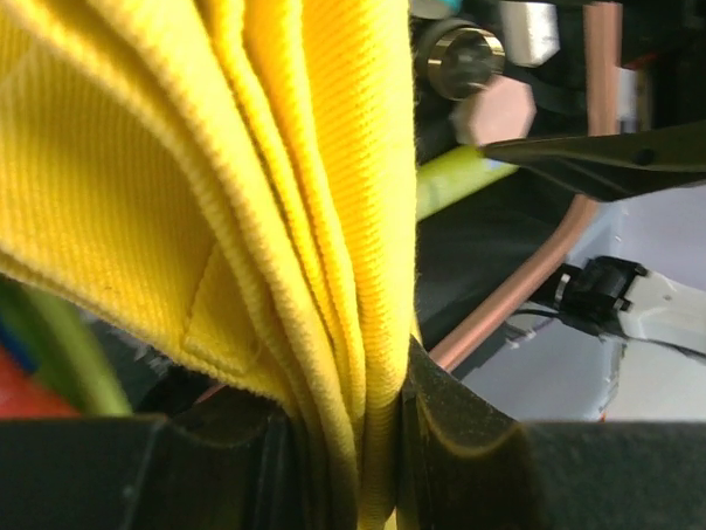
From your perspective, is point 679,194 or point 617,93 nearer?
point 617,93

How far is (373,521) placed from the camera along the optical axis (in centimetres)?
10.1

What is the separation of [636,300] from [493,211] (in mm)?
196

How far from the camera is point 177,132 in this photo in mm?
65

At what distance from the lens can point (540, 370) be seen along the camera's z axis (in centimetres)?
80.5

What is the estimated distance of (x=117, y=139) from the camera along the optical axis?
0.076 metres

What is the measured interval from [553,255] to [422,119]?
6.94 inches

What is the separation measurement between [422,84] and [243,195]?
0.369 m

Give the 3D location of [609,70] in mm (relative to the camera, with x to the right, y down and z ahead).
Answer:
(223, -169, 434)

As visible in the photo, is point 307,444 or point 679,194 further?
point 679,194

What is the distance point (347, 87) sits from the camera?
7.2cm

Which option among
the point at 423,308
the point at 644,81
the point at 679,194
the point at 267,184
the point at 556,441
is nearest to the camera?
the point at 556,441

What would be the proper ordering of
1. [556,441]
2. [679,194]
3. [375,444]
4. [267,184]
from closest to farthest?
[556,441] → [267,184] → [375,444] → [679,194]

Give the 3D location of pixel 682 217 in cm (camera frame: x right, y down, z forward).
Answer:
(51.1, -7.4, 77.0)

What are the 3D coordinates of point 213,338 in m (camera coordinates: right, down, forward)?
(-0.023, 0.012, 0.082)

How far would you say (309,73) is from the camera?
0.071 m

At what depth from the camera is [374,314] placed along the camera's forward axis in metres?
0.084

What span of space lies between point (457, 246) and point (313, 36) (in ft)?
1.357

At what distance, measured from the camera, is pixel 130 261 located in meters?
0.080

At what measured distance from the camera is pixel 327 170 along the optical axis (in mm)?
76

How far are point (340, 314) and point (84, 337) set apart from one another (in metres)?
0.215

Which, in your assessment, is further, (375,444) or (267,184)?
(375,444)
